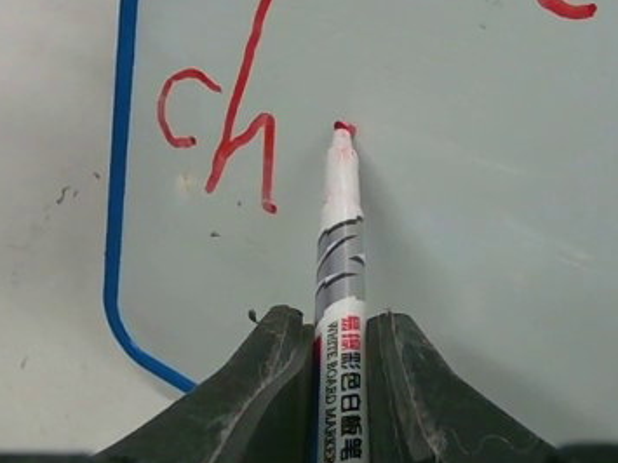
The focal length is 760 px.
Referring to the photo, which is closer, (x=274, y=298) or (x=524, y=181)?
(x=524, y=181)

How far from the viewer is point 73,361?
292 mm

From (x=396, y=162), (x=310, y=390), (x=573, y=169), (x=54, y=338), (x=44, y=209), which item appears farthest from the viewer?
(x=44, y=209)

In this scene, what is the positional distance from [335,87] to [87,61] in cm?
20.5

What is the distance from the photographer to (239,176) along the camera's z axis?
0.213m

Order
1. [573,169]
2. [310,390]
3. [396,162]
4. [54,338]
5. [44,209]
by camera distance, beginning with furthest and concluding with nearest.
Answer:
[44,209], [54,338], [396,162], [573,169], [310,390]

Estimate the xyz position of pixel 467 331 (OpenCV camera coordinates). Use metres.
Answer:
(0.040, 0.025, 0.190)

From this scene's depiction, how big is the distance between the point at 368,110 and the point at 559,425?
0.301 feet

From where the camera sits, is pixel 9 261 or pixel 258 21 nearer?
pixel 258 21

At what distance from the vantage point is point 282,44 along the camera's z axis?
0.628ft

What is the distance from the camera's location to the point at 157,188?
0.231 metres

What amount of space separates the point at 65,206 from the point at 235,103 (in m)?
0.145

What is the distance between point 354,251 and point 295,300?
0.065 m

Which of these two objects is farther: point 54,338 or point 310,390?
point 54,338

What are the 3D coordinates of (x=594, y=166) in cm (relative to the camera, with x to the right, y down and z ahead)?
(6.2, -1.4, 15.9)

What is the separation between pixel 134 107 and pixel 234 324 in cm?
7.1

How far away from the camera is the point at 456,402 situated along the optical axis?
92 mm

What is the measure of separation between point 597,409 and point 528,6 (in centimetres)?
9.6

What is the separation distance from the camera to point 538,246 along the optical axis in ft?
0.564

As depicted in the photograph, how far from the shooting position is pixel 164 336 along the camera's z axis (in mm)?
251

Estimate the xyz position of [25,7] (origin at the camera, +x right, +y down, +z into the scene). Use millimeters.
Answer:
(-139, -110, 378)

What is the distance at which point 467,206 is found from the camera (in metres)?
0.179

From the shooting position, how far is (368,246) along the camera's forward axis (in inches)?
7.76
